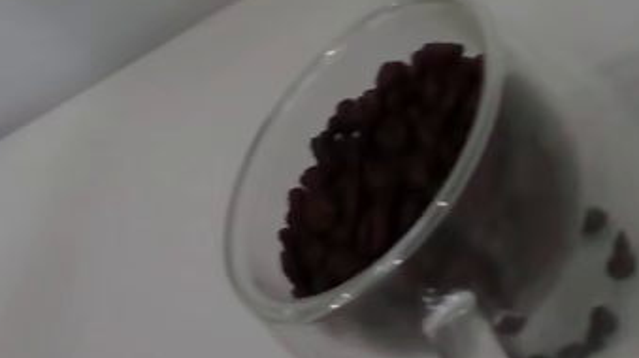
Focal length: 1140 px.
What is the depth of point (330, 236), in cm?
27.4
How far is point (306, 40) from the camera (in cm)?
50.1
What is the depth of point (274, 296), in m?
0.260
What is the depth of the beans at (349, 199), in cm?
27.8
